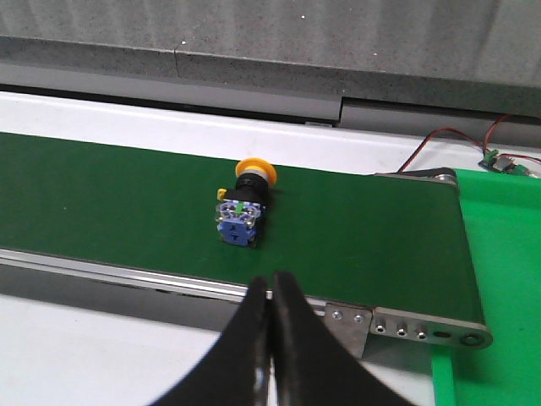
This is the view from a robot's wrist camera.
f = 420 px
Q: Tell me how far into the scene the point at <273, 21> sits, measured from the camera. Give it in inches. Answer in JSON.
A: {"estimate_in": 25.0}
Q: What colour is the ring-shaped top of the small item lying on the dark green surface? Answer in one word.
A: Orange
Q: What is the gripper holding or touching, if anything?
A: Nothing that can be seen
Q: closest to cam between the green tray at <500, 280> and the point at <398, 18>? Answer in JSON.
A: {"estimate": "green tray at <500, 280>"}
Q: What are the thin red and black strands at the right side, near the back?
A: Electrical wires
